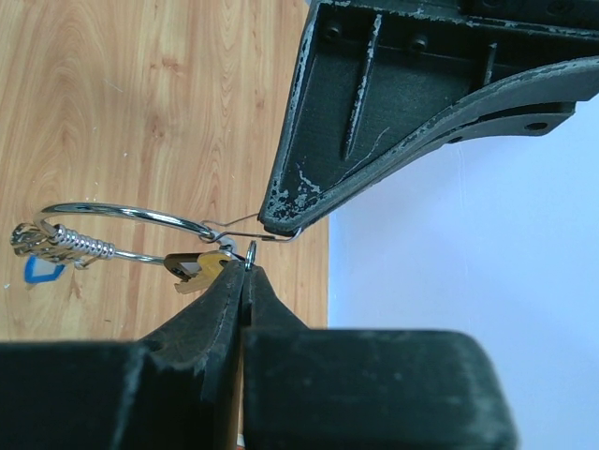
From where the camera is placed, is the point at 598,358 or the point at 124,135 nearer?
the point at 124,135

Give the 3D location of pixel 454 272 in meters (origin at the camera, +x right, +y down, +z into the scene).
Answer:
(0.254, 0.078, 0.692)

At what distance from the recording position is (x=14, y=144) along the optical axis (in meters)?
0.306

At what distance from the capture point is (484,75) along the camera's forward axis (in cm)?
13.6

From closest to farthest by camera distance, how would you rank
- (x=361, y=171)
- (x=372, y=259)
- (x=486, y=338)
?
(x=361, y=171)
(x=486, y=338)
(x=372, y=259)

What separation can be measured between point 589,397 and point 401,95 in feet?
2.057

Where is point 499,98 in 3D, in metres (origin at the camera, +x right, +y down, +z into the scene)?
(0.064, -0.041, 0.135)

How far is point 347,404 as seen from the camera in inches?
1.22

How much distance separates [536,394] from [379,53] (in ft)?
2.075

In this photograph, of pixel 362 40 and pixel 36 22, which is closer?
pixel 362 40

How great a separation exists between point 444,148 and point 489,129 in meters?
0.614

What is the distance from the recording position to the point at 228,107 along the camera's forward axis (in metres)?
0.556

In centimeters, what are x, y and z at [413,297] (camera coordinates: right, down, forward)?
(19.4, 12.5, 71.5)

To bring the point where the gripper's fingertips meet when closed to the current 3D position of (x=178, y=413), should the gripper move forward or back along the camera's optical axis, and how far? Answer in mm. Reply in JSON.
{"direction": "back", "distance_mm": 99}

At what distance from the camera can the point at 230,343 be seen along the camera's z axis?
0.276 feet

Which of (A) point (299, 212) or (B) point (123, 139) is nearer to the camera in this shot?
(A) point (299, 212)

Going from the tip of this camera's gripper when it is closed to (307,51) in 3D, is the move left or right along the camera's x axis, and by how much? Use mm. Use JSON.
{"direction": "right", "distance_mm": 23}

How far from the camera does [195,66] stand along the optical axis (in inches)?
19.84

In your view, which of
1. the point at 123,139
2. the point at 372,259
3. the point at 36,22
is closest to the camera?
the point at 36,22

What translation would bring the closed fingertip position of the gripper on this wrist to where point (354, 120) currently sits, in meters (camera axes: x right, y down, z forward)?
(0.039, -0.053, -0.006)

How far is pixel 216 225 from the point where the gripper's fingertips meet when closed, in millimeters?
374

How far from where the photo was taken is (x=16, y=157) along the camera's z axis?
1.004ft

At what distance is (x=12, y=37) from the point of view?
311 mm

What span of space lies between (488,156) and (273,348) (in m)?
0.751

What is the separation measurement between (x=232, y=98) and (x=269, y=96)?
0.328 ft

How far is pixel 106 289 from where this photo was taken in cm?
36.7
